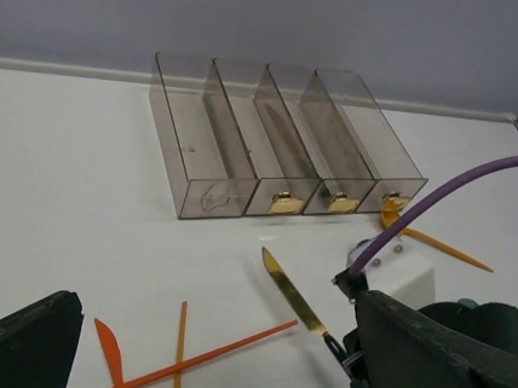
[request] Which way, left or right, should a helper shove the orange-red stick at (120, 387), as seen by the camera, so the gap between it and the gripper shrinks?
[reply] right
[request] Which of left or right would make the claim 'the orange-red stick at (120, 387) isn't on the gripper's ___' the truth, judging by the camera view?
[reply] right
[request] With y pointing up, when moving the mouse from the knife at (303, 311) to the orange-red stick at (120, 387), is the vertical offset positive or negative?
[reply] negative
